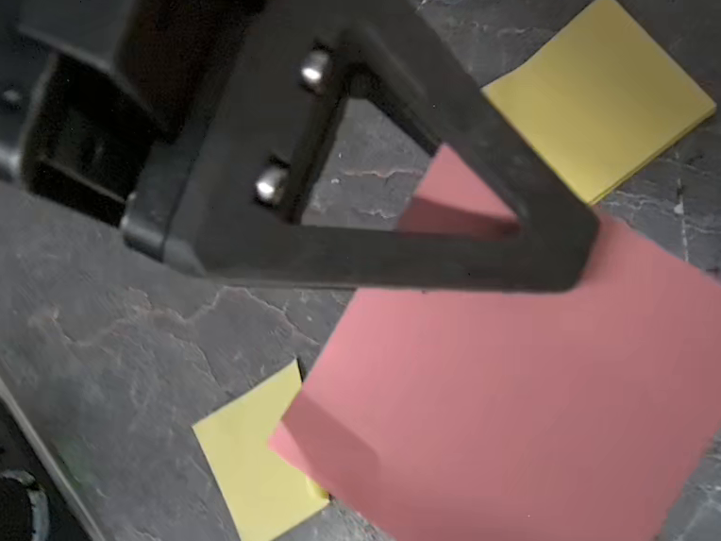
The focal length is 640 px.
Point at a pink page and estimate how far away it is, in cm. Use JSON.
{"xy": [511, 425], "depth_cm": 13.2}
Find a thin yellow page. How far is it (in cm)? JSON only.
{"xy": [599, 98], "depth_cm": 29.9}
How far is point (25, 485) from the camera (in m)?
0.44
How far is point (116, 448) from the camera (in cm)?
42.7
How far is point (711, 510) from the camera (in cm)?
25.7
